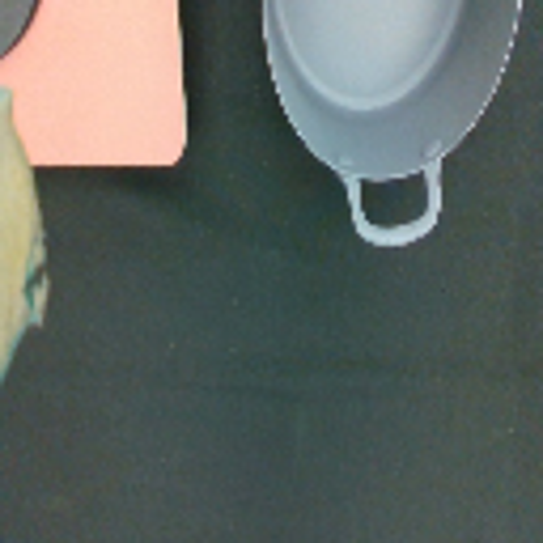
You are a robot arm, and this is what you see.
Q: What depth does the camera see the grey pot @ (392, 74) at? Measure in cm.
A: approximately 28.4 cm
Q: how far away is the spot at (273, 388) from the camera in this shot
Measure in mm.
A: approximately 344 mm
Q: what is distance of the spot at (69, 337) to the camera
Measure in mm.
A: approximately 324 mm
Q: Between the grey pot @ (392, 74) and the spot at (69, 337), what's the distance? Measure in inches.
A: approximately 8.9 in
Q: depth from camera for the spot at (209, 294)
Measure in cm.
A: approximately 32.0 cm
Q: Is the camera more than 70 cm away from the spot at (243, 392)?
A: no
